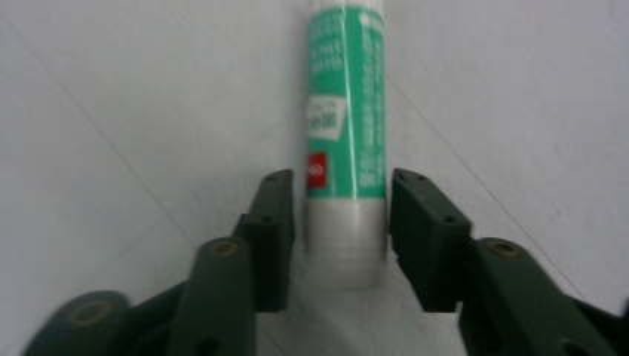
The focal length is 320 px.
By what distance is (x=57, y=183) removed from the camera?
0.374ft

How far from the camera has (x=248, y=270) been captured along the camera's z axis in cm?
6.1

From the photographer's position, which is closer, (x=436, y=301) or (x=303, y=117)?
(x=436, y=301)

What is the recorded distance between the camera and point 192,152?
0.116 m

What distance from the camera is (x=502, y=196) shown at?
0.117m

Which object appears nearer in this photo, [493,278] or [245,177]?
[493,278]

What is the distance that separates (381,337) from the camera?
113 mm

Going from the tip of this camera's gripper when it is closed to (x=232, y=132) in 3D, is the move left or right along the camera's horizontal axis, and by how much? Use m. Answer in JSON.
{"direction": "left", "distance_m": 0.038}

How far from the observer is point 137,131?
11.6cm

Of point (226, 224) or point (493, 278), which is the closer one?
point (493, 278)

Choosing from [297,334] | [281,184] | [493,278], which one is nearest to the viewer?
[493,278]

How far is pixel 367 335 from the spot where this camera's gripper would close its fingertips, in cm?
5.0

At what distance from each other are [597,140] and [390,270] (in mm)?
92

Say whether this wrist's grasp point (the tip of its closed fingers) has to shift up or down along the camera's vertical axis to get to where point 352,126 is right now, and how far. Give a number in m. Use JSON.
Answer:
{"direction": "up", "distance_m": 0.021}

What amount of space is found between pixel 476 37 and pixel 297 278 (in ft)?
0.365

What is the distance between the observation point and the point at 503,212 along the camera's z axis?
117 millimetres

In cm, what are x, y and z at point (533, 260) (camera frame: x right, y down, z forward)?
(4.4, 1.7, 6.4)

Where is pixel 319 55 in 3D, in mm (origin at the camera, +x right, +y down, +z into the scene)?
(2, -37, 97)

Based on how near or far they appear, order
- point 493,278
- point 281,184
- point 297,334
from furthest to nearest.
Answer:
point 297,334 → point 281,184 → point 493,278

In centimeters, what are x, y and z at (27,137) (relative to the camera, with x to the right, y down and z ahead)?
(-10.3, -1.4, 11.5)

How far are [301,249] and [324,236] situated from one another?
0.023 m

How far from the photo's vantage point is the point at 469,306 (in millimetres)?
67

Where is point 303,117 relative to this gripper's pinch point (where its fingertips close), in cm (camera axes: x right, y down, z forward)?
(-1.3, -2.8, 0.5)

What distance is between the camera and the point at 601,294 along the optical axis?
116mm

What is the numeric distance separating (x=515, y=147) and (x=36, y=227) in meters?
0.175

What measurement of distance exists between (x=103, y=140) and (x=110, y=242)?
0.121 ft

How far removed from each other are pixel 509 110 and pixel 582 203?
1.71 inches
